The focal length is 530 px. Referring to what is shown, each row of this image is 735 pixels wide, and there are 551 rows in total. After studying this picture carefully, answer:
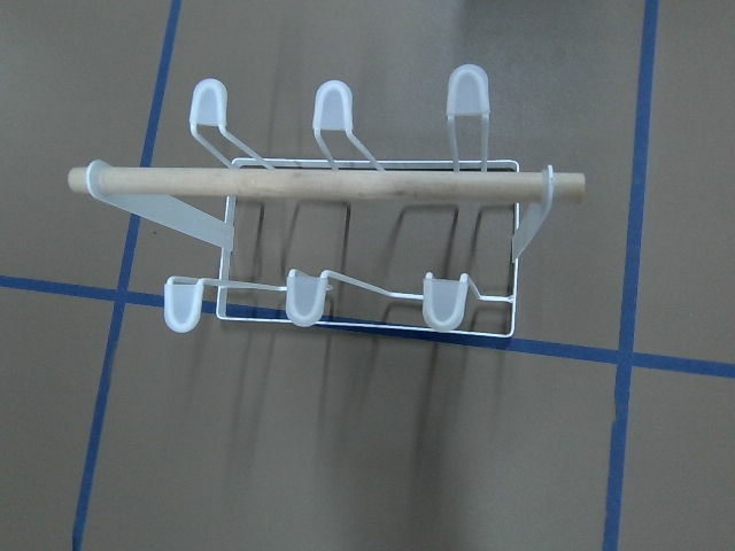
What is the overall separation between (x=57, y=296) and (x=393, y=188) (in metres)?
0.358

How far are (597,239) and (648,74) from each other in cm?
13.3

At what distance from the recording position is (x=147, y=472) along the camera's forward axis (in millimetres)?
423

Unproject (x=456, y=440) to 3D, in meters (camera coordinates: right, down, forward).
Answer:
(0.064, 0.122, 0.388)

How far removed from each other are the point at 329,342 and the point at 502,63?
0.847 ft

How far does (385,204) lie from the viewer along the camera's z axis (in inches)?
16.46

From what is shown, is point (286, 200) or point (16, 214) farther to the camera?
point (16, 214)

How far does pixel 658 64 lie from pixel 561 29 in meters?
0.077

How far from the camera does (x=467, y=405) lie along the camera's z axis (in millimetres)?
390

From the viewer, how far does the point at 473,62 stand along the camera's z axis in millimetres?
422

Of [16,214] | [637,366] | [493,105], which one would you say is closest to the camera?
[637,366]

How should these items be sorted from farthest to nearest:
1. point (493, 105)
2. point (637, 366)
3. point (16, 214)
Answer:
point (16, 214) > point (493, 105) > point (637, 366)

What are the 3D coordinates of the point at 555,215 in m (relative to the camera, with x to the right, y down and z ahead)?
(0.139, -0.044, 0.396)

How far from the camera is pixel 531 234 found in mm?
296

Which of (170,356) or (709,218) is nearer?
(709,218)

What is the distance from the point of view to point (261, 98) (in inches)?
17.68

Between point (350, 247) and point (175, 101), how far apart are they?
0.677 ft

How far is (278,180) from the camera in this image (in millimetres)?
250

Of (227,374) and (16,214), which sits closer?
(227,374)

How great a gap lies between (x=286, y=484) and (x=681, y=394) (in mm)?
292

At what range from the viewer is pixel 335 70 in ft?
1.447

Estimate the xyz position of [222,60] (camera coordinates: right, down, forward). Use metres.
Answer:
(-0.127, -0.185, 0.460)

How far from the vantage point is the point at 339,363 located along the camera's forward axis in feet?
1.342
